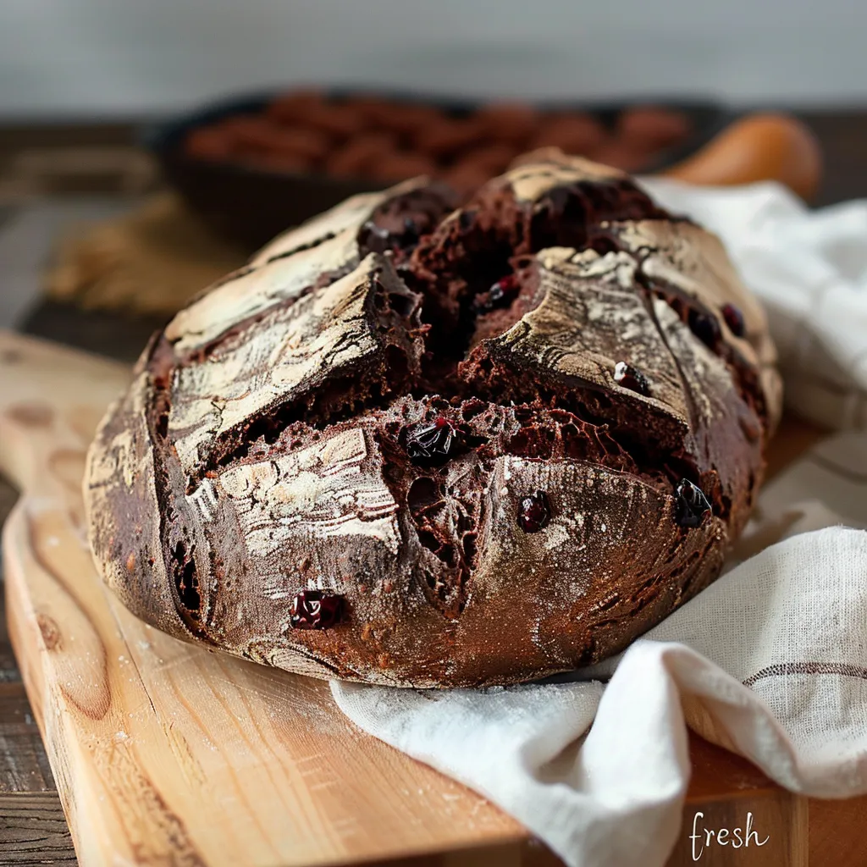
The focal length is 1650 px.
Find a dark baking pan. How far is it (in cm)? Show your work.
Pixel: (312, 193)
Endpoints: (169, 180), (732, 115)
Apparent size = √((732 − 169)² + (180 − 115)²) = 567 px
True size ≈ 26.8 cm
Depth = focal length × true size ÷ apparent size = 1650 × 26.8 ÷ 567 = 78.0 cm
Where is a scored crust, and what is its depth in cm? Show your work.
Pixel: (511, 400)
Endpoints: (91, 536), (766, 344)
Apparent size = √((766 − 91)² + (536 − 344)²) = 702 px
True size ≈ 20.4 cm
Depth = focal length × true size ÷ apparent size = 1650 × 20.4 ÷ 702 = 47.9 cm
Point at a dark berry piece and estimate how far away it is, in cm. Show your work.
Pixel: (432, 441)
Endpoints: (406, 454), (455, 430)
Apparent size = √((455 − 406)² + (454 − 430)²) = 55 px
True size ≈ 1.5 cm
Depth = focal length × true size ÷ apparent size = 1650 × 1.5 ÷ 55 = 45.0 cm
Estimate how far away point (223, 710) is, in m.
0.475
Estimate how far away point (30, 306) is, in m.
0.777
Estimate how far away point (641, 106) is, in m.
0.866
